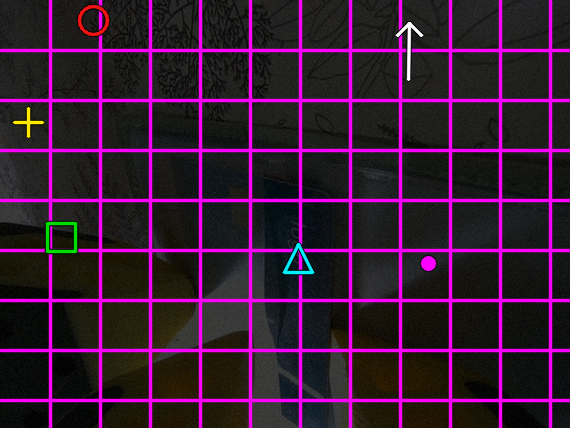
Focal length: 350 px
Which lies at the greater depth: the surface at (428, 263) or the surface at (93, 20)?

surface at (93, 20)

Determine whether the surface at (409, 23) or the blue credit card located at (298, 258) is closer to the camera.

surface at (409, 23)

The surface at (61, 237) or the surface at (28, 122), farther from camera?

surface at (28, 122)

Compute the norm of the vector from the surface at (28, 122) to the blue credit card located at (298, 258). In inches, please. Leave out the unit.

7.5

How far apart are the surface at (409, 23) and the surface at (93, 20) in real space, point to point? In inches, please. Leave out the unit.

4.3

